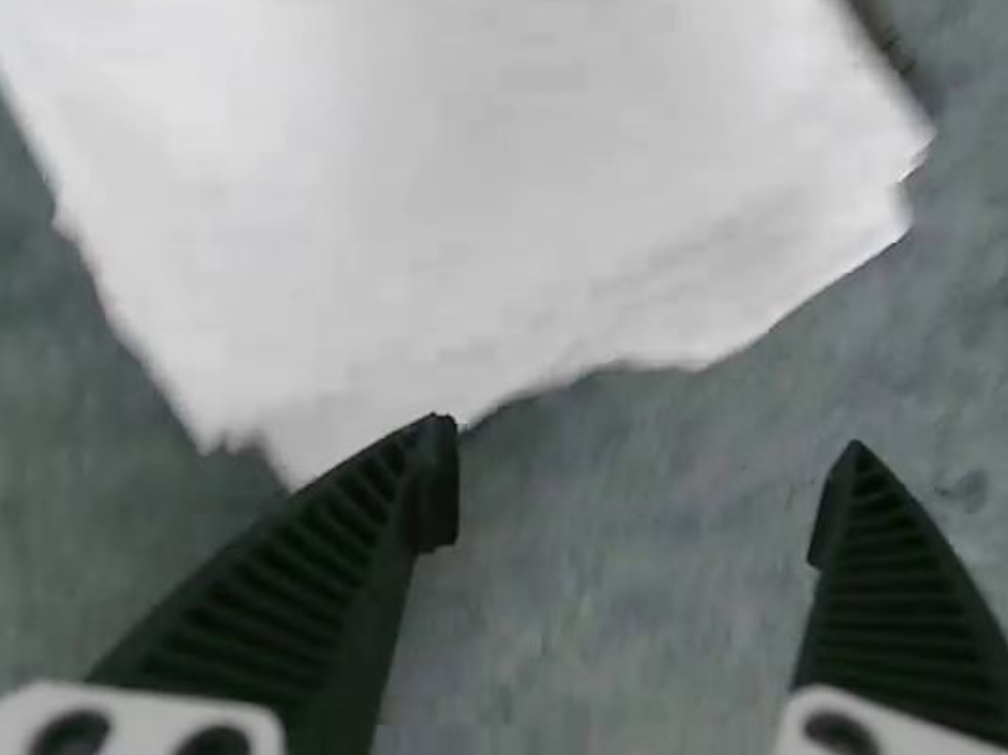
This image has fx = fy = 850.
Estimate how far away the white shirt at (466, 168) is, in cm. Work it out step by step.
True span ≈ 22.9 cm
Opposite edges: (40, 168), (914, 168)
Apparent span = 914 - 40 = 874 px
Distance = focal length · true span / apparent span = 850 · 22.9 / 874 = 22.3 cm
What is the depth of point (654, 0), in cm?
22.5
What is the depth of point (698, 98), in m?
0.228
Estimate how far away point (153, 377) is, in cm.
21.5
